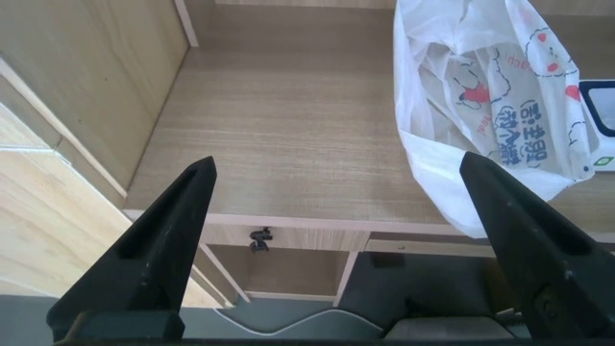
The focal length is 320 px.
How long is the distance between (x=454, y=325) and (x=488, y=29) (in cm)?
86.6

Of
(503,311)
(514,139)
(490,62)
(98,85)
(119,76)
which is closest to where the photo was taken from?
(98,85)

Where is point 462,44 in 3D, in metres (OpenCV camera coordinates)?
(0.261, -0.224, 0.522)

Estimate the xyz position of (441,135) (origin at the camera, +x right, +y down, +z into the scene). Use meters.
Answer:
(0.196, -0.063, 0.455)

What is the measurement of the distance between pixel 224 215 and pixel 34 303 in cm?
103.0

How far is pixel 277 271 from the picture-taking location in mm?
954

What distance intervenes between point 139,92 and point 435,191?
1.310ft

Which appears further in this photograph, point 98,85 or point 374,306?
point 374,306

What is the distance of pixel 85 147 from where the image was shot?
0.332 metres

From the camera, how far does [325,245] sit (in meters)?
0.502

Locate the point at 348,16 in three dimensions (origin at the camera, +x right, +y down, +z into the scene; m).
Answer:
(0.086, -0.328, 0.636)

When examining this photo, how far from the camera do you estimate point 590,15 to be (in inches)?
25.59

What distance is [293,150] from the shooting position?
0.444 m

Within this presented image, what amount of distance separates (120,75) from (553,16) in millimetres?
817

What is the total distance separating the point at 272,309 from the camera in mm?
998

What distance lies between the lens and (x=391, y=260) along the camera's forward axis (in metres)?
1.090

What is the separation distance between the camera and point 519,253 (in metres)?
0.094

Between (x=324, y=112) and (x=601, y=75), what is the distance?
504 mm

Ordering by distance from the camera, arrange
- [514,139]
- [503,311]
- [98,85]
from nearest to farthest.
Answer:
[98,85], [514,139], [503,311]

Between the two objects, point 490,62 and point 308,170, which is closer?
point 308,170

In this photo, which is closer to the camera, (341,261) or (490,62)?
(490,62)

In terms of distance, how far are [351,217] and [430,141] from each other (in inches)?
5.00

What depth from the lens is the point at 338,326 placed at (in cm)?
97.5
